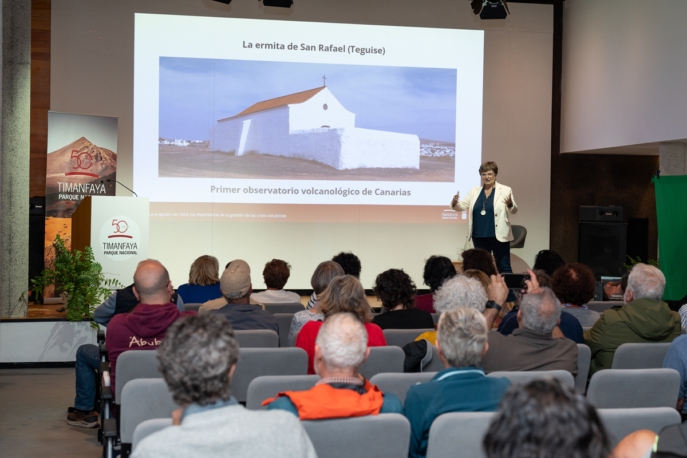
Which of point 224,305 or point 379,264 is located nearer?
point 224,305

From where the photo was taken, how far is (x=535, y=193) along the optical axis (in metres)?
8.86

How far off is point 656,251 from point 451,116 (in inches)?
149

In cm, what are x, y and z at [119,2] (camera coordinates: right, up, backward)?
(-288, 291, -765)

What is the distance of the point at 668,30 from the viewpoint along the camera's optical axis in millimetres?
6824

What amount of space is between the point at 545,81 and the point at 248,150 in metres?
4.48

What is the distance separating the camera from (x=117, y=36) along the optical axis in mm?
7648

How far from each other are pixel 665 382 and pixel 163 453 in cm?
184

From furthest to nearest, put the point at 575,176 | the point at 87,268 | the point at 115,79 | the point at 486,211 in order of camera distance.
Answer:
1. the point at 575,176
2. the point at 115,79
3. the point at 486,211
4. the point at 87,268

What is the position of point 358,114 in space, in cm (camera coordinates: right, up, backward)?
(20, 158, -820)

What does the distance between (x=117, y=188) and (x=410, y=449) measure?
6709mm

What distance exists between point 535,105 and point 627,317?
21.1 ft

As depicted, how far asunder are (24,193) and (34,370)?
75.4 inches

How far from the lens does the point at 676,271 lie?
20.8 ft

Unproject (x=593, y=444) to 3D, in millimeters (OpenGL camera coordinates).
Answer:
(390, -336, -930)

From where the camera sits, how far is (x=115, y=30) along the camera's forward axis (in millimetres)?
7645

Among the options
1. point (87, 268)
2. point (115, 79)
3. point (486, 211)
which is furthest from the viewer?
point (115, 79)

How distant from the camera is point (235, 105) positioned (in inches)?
313

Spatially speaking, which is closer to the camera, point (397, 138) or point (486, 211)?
point (486, 211)

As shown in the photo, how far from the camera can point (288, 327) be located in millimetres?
3621

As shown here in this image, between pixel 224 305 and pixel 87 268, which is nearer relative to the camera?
pixel 224 305

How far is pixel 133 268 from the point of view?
554 cm

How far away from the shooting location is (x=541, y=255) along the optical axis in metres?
4.79
